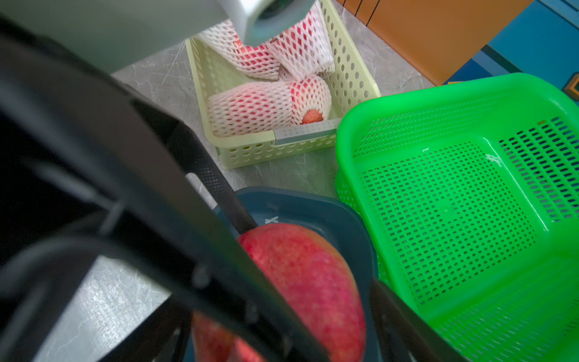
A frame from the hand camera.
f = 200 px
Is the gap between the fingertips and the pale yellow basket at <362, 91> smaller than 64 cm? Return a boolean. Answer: True
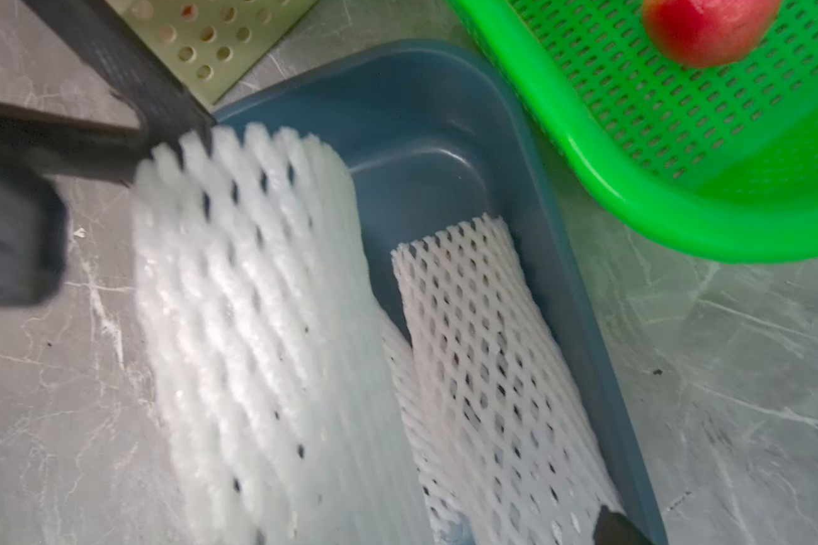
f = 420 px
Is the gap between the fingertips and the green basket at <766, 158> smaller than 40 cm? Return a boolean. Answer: True
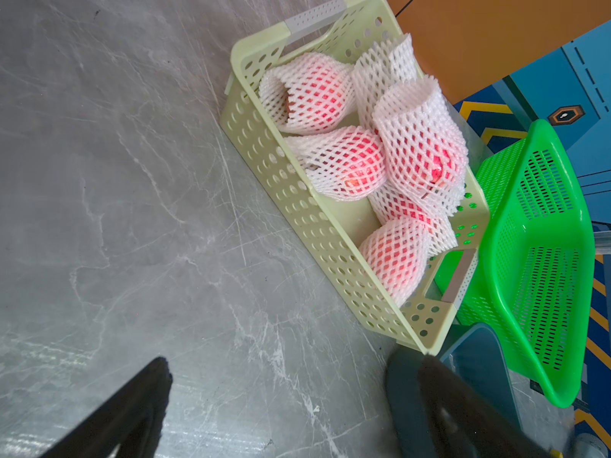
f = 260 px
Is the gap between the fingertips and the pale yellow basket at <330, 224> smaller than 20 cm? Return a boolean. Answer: True
